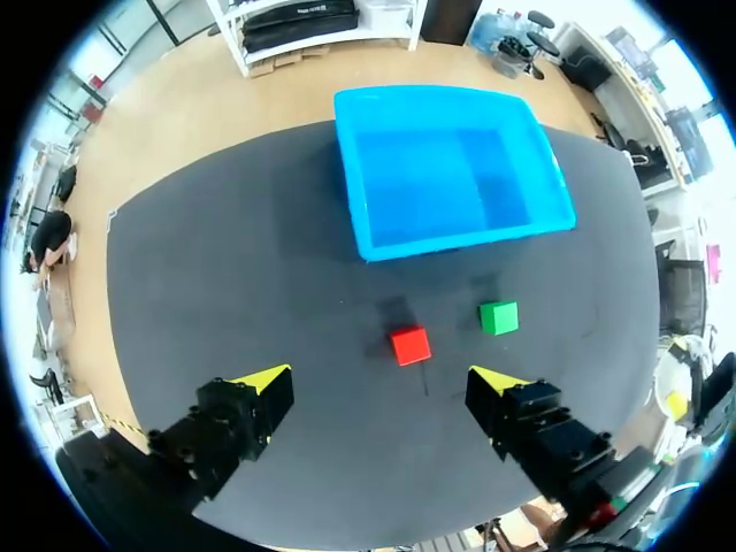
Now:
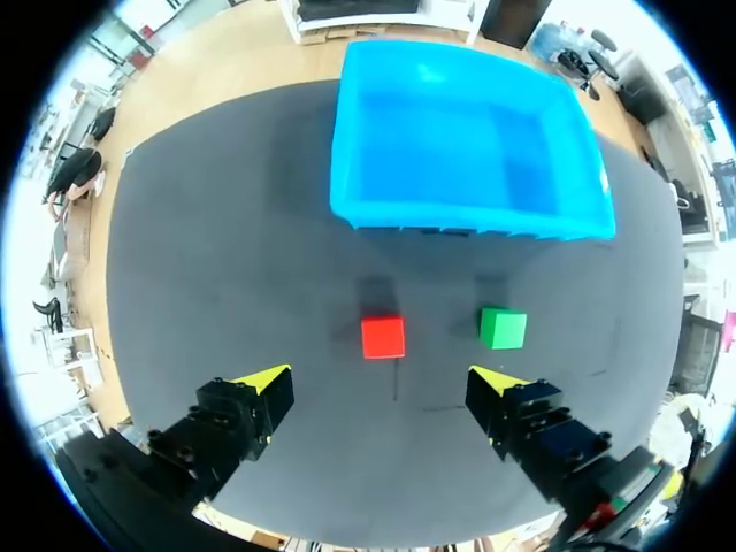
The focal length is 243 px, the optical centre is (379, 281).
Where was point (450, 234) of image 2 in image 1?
[444, 252]
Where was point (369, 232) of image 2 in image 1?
[379, 264]
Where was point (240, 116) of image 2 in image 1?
[233, 169]
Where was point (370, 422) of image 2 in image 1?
[410, 419]
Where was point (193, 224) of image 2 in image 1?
[209, 279]
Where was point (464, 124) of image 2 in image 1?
[438, 153]
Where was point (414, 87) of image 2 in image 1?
[391, 126]
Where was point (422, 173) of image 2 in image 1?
[412, 204]
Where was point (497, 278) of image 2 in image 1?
[487, 278]
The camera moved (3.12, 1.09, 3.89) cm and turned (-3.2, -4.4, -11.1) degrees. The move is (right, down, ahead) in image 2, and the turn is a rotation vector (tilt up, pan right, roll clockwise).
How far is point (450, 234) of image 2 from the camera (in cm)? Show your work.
In image 1: (444, 252)
Lens distortion: small
Without the rotation = (444, 252) rotated by (3.2, 4.4, 11.1) degrees = (471, 253)
Disparity in x = 471 − 450 = 21 px
Pixels from centre = 471 − 379 = 92 px
Depth = (focal length × move right − pixels from centre × move ahead) ÷ disparity = (243 × 3.12 − 92 × 3.89) ÷ 21 = (758.16 − 357.88) ÷ 21 = 400.28 ÷ 21 = 19.1 cm
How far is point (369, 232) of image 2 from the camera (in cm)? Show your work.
In image 1: (379, 264)
Lens distortion: small
Without the rotation = (379, 264) rotated by (3.2, 4.4, 11.1) degrees = (402, 252)
Disparity in x = 402 − 369 = 33 px
Pixels from centre = 402 − 379 = 23 px
Depth = (focal length × move right − pixels from centre × move ahead) ÷ disparity = (243 × 3.12 − 23 × 3.89) ÷ 33 = (758.16 − 89.47) ÷ 33 = 668.69 ÷ 33 = 20.3 cm
